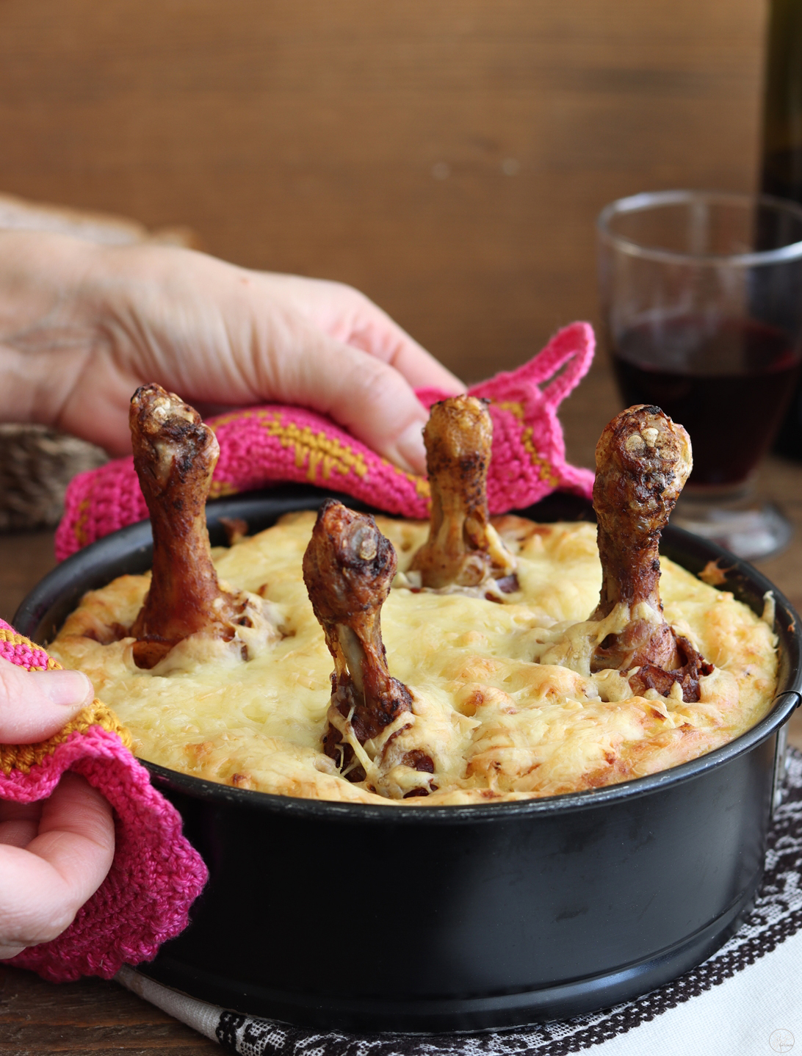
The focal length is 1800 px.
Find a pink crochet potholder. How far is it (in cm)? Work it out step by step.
Location: (360, 467)
Edge pixels: (69, 505), (555, 416)
Size in the image = sqrt((555 - 69)^2 + (505 - 416)^2) = 494 px
Real size ≈ 16.2 cm
Depth = focal length * real size / size in the image = 1800 * 16.2 / 494 = 59.0 cm
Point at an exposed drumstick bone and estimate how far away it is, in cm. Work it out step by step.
Location: (633, 546)
Edge pixels: (635, 407), (648, 687)
Size in the image = sqrt((648 - 635)^2 + (687 - 407)^2) = 280 px
Real size ≈ 7.3 cm
Depth = focal length * real size / size in the image = 1800 * 7.3 / 280 = 46.9 cm
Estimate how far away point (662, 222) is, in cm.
77.8
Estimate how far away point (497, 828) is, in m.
0.430
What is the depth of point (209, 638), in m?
0.503
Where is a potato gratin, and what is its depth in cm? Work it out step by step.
Location: (446, 640)
Edge pixels: (60, 661), (768, 629)
Size in the image = sqrt((768 - 60)^2 + (661 - 629)^2) = 709 px
Real size ≈ 19.0 cm
Depth = focal length * real size / size in the image = 1800 * 19.0 / 709 = 48.2 cm
